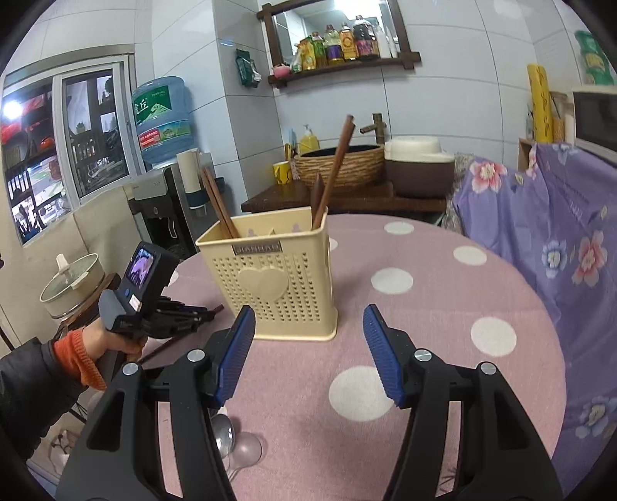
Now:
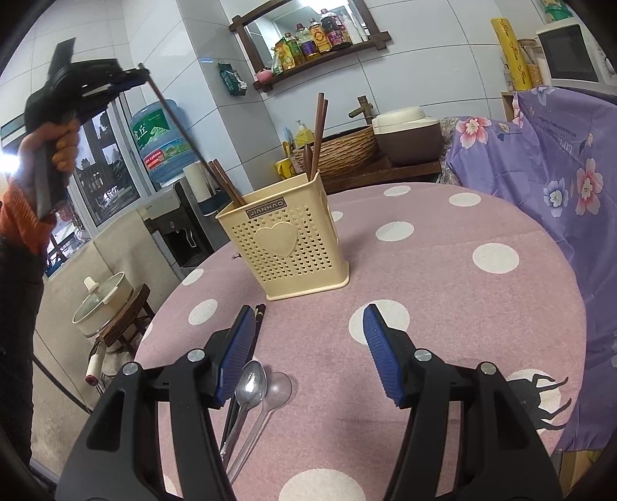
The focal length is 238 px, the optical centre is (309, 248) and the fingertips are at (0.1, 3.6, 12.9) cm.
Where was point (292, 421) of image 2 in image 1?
[260, 482]
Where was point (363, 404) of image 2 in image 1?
[334, 478]
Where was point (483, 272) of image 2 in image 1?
[479, 352]
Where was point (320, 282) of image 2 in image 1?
[304, 332]
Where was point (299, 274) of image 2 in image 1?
[283, 321]
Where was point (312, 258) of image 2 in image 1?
[300, 308]
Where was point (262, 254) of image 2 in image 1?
[244, 293]
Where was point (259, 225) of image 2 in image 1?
[246, 264]
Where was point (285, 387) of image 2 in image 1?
[254, 447]
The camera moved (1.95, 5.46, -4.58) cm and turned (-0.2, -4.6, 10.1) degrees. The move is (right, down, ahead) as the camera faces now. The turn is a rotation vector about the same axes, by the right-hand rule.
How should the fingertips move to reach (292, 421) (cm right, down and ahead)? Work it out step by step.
Same point in image 1: (260, 482)
Lens distortion: too large to triangulate
Depth by eye ≈ 18.1 cm
Right of the camera ≈ -1.6 cm
Down from the camera ≈ 16.4 cm
From the fingertips = (right, down, depth) - fingertips = (-1.6, 16.4, 18.1) - (0.1, 3.6, 12.9) = (-1.7, 12.8, 5.2) cm
If I closed now, would that point be between the fingertips? no
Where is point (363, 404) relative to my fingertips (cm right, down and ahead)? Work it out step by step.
Same point in image 1: (334, 478)
Lens distortion: too large to triangulate
Depth by eye ≈ 17.5 cm
Right of the camera ≈ 4.8 cm
Down from the camera ≈ 13.9 cm
From the fingertips = (right, down, depth) - fingertips = (4.8, 13.9, 17.5) - (0.1, 3.6, 12.9) = (4.7, 10.3, 4.6) cm
If I closed now, would that point be between the fingertips? no
